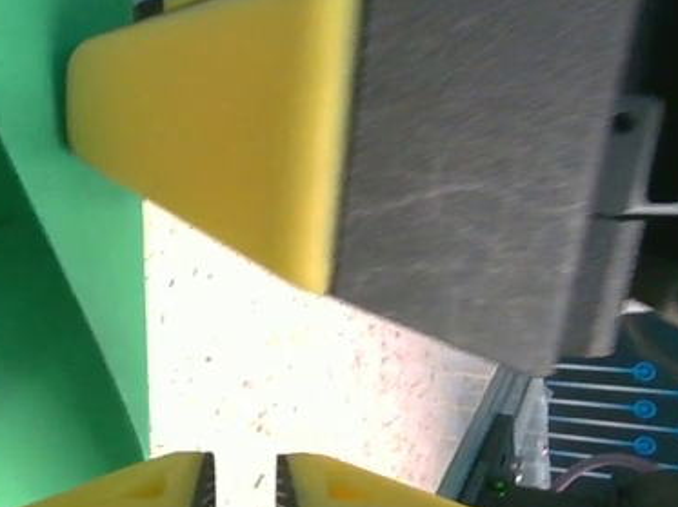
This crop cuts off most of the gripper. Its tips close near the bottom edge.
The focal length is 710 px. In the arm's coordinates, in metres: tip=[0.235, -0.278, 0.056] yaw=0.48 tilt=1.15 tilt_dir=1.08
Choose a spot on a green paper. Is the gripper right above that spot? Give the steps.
Green paper: pixel (4, 355)
Going straight down, the gripper lands at: (8, 446)
Gap right in the image ≈ -0.002 m
Gap up in the image ≈ 0.014 m
Image right, in the arm's axes = (cos(yaw), sin(yaw)) = (cos(0.48), sin(0.48)) = (0.887, 0.462)
Image up, in the arm's axes = (-sin(yaw), cos(yaw)) = (-0.462, 0.887)
Move = gap right · image right + gap up · image up = -0.002 · (0.887, 0.462) + 0.014 · (-0.462, 0.887) = (-0.008, 0.011) m
New position = tip + move = (0.235, -0.278) + (-0.008, 0.011) = (0.227, -0.267) m
Distance to move = √((-0.008)² + 0.011²) = 0.014 m
Lined up (within 0.02 m)? 0.014 < 0.02, so yes
